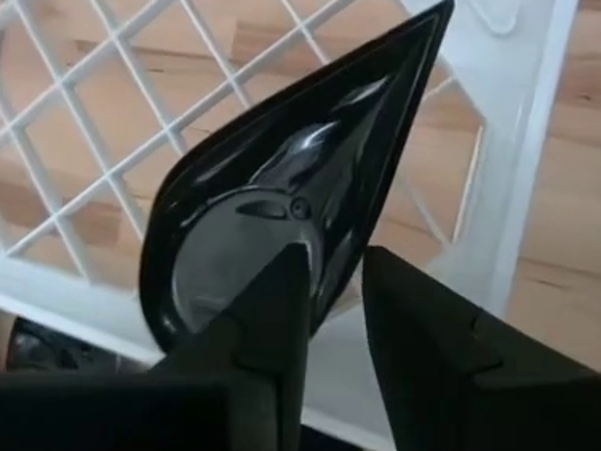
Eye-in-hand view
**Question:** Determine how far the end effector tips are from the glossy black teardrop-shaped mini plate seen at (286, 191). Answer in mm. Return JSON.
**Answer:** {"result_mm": 20}

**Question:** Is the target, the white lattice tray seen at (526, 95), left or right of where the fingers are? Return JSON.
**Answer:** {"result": "right"}

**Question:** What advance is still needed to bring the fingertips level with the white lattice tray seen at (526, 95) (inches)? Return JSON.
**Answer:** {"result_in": 1.2}

